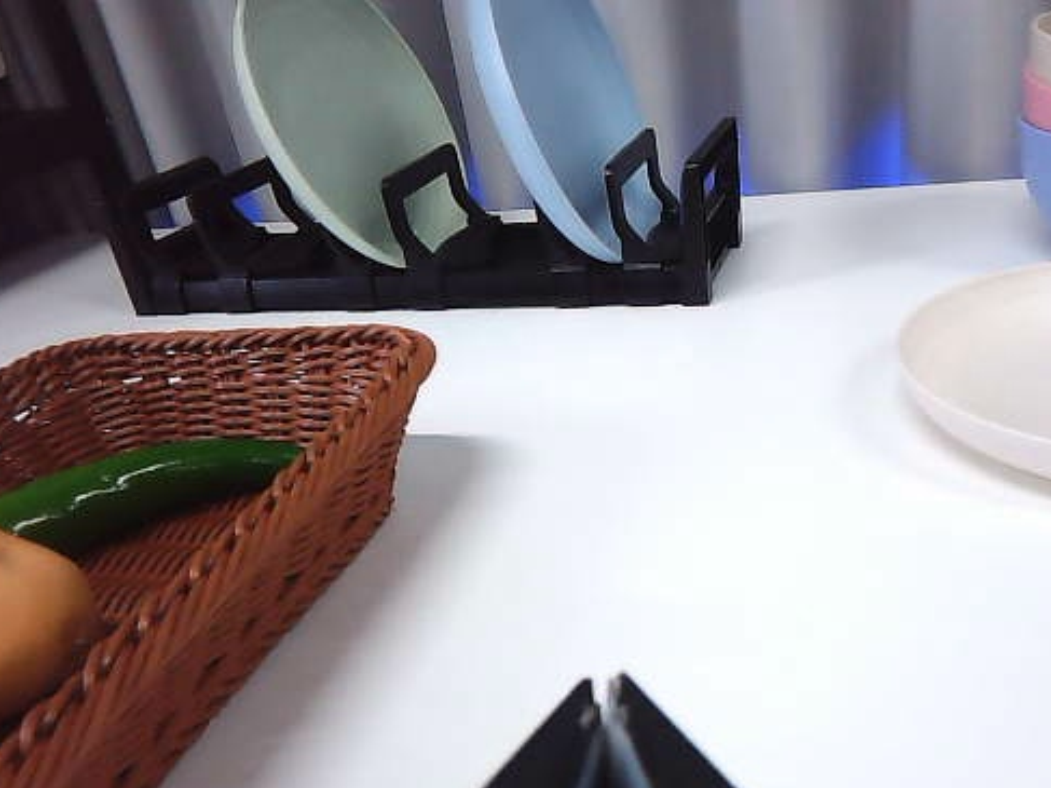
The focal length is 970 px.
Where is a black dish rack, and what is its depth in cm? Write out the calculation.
Location: (223, 264)
Edge pixels: (115, 256), (739, 209)
Apparent size = √((739 − 115)² + (256 − 209)²) = 626 px
Physical size ≈ 41.4 cm
Depth = focal length × physical size ÷ apparent size = 970 × 41.4 ÷ 626 = 64.2 cm
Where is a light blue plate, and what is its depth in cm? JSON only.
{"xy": [553, 80], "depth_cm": 59.5}
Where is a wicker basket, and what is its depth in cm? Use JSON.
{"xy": [197, 592], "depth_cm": 25.2}
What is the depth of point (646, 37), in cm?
71.7
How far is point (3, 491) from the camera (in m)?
0.387
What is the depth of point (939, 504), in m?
0.358
